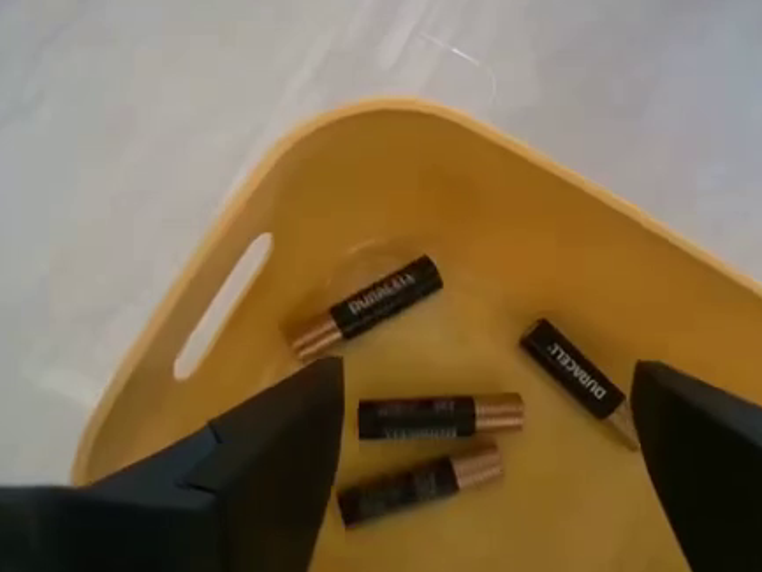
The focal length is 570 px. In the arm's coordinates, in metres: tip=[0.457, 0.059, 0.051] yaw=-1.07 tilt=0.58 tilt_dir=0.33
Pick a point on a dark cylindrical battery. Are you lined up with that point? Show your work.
Dark cylindrical battery: pixel (440, 416)
Spot straight below the gripper: (441, 395)
Gap right in the image: about 0.000 m
Gap up in the image: about -0.006 m
Image right, in the arm's axes = (cos(yaw), sin(yaw)) = (cos(-1.07), sin(-1.07)) = (0.480, -0.877)
Image up, in the arm's axes = (-sin(yaw), cos(yaw)) = (0.877, 0.480)
Move = gap right * image right + gap up * image up = 0.000 * (0.480, -0.877) + (-0.006) * (0.877, 0.480) = (-0.005, -0.003) m
New position = tip + move = (0.457, 0.059) + (-0.005, -0.003) = (0.452, 0.056) m
Length of the move = sqrt((-0.005)^2 + (-0.003)^2) = 0.006 m
Lined up (within 0.02 m)? 0.006 < 0.02, so yes
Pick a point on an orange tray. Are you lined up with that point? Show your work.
Orange tray: pixel (393, 182)
Spot straight below the gripper: (441, 395)
Gap right in the image: about -0.015 m
Gap up in the image: about 0.046 m
Image right, in the arm's axes = (cos(yaw), sin(yaw)) = (cos(-1.07), sin(-1.07)) = (0.480, -0.877)
Image up, in the arm's axes = (-sin(yaw), cos(yaw)) = (0.877, 0.480)
Move = gap right * image right + gap up * image up = -0.015 * (0.480, -0.877) + 0.046 * (0.877, 0.480) = (0.033, 0.035) m
New position = tip + move = (0.457, 0.059) + (0.033, 0.035) = (0.490, 0.094) m
Length of the move = sqrt(0.033^2 + 0.035^2) = 0.048 m
Lined up (within 0.02 m)? 0.048 >= 0.02, so no
